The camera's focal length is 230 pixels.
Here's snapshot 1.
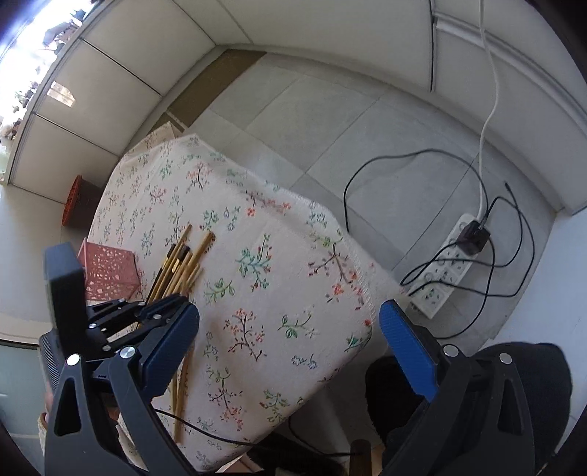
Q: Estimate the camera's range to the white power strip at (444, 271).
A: 13.6 inches
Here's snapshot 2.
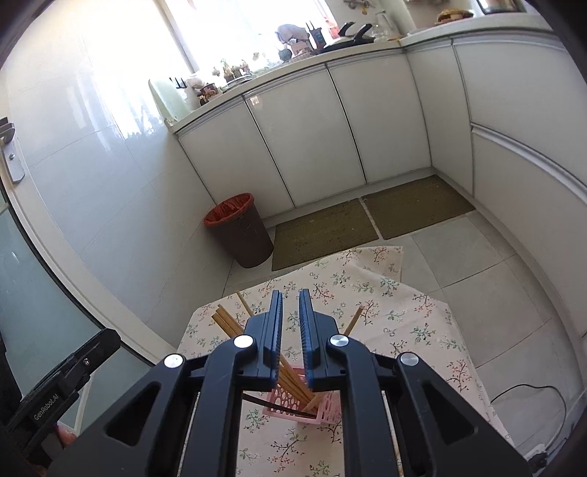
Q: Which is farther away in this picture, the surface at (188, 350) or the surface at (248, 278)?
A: the surface at (248, 278)
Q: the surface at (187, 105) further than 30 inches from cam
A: yes
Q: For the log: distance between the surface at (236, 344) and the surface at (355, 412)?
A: 1.9 inches
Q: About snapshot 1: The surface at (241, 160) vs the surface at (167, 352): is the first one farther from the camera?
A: yes
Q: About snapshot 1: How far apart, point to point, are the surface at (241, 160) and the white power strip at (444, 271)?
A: 23.2 inches
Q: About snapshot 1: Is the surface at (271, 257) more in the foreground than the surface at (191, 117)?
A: yes
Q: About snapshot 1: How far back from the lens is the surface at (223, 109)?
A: 28.9 inches
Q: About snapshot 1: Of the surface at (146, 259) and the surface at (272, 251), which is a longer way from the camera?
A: the surface at (146, 259)
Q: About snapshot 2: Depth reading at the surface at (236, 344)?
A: 3.1 inches
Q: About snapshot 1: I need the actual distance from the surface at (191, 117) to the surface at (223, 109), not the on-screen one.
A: 8.0 inches
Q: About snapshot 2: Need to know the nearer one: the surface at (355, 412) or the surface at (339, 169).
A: the surface at (355, 412)
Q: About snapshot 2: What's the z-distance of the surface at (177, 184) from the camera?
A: 36.5 inches
